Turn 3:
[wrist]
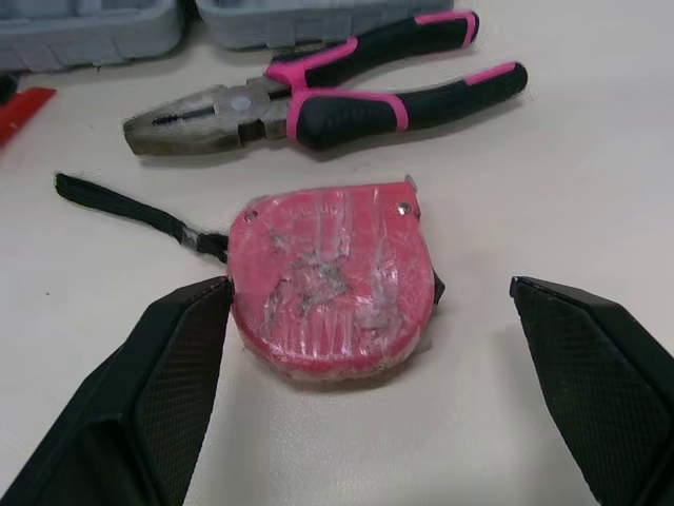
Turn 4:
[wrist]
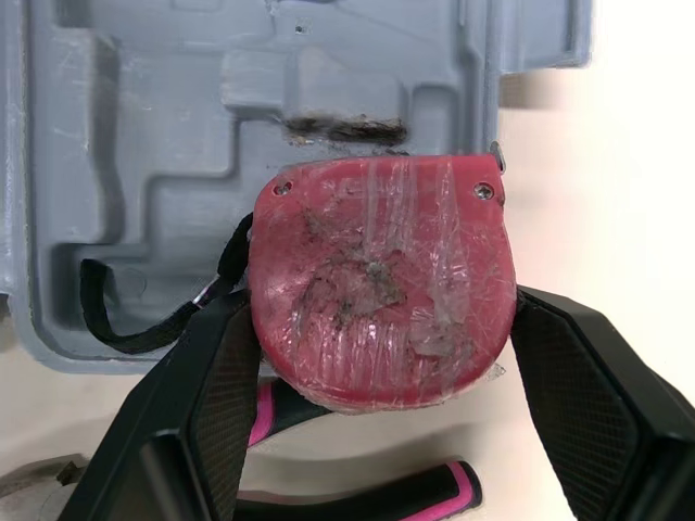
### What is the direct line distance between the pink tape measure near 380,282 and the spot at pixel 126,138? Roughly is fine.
8 cm.

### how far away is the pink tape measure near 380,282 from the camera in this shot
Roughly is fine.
9 cm.

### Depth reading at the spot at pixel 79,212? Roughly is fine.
11 cm.

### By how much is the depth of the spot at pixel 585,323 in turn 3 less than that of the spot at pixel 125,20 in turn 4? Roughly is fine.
4 cm.

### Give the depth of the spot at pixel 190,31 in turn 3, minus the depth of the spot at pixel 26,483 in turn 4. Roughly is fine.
7 cm.

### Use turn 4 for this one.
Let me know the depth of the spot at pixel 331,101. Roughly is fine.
12 cm.

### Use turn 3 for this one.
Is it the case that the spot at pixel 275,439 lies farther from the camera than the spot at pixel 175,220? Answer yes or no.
No.

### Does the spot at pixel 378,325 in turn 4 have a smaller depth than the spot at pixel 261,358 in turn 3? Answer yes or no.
Yes.

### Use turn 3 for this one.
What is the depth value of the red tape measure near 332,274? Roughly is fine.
11 cm.

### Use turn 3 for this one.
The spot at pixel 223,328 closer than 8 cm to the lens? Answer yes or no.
No.

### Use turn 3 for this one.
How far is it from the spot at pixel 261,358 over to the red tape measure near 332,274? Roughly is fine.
3 cm.

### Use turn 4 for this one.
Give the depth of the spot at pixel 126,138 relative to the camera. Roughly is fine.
11 cm.

